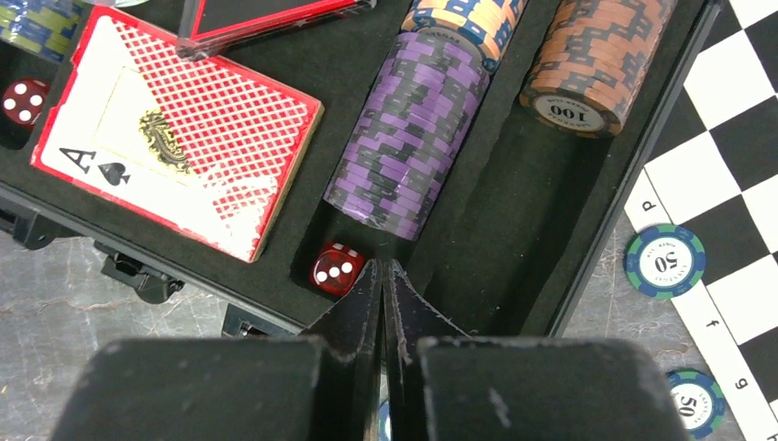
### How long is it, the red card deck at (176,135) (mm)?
close to 91 mm

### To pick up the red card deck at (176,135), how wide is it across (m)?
Probably around 0.062 m.

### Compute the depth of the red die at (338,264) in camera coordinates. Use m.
That's 0.159 m.

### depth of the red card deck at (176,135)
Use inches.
It's about 5.7 in away.

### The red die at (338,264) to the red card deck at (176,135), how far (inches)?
~3.0 in

